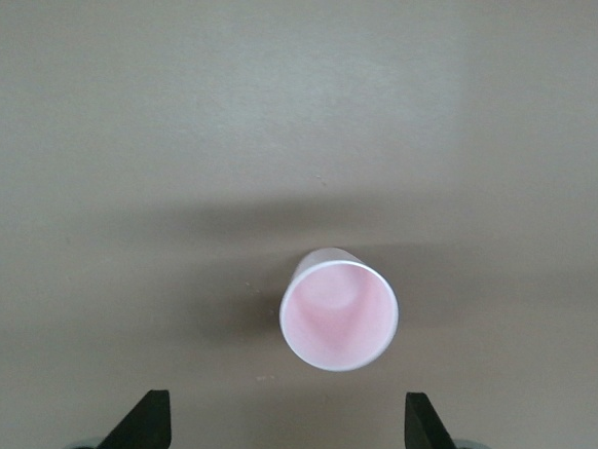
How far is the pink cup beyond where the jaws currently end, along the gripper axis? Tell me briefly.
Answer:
The pink cup: 18.1 cm.
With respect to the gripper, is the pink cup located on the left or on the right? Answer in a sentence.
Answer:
I'd say right.
